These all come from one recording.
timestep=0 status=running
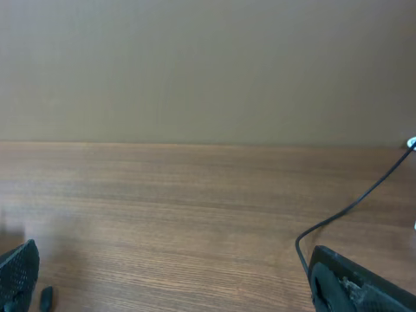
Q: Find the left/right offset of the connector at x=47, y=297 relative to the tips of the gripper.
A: Left: 5 inches.
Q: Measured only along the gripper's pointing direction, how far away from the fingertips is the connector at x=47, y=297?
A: 5 inches.
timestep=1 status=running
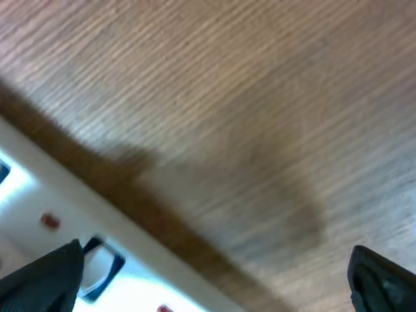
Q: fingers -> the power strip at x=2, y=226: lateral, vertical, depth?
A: Left: 3 inches, up: 0 inches, forward: 1 inch.
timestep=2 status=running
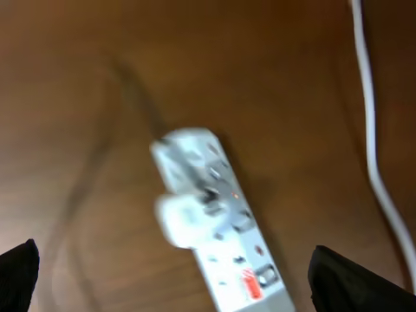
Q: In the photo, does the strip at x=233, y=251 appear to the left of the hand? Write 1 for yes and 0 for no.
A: 0
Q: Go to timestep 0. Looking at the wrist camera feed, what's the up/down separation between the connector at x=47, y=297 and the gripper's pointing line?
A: Down: 7 inches.
